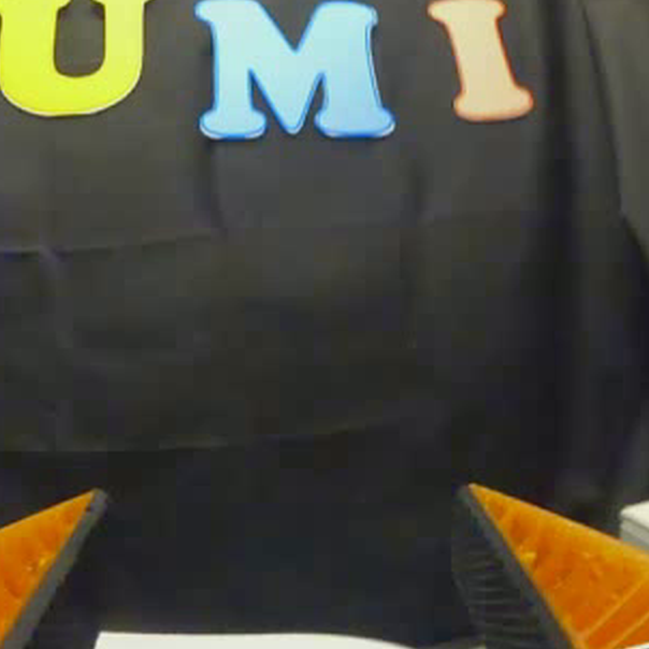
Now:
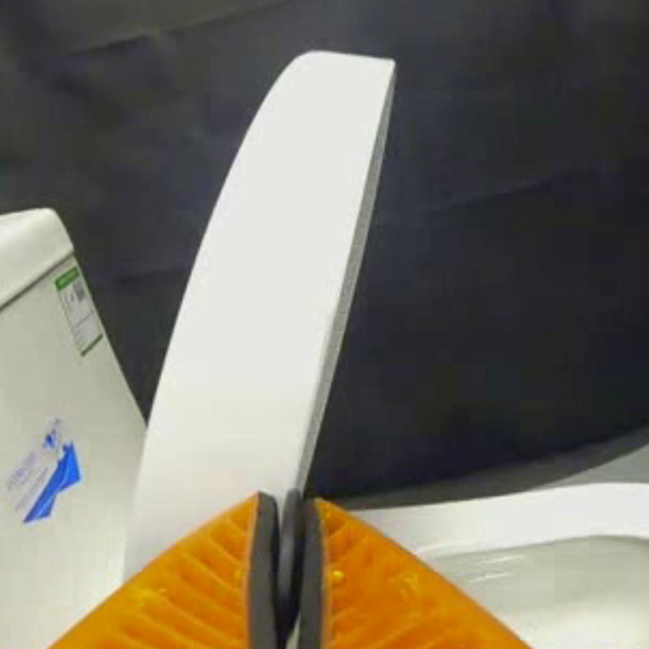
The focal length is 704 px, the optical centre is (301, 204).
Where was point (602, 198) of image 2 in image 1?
[428, 445]
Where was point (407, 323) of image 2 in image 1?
[223, 538]
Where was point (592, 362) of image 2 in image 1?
[407, 592]
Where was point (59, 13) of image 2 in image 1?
out of view
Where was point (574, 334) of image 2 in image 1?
[389, 566]
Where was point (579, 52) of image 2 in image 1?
[421, 309]
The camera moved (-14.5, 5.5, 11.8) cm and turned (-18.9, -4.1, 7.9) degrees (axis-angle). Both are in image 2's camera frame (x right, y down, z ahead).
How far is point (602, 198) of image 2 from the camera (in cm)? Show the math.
Match in image 1: (428, 445)
Lens distortion: too large to triangulate
Depth ≈ 102.3 cm
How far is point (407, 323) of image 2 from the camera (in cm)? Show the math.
Match in image 1: (223, 538)
Lens distortion: too large to triangulate
Depth ≈ 104.1 cm
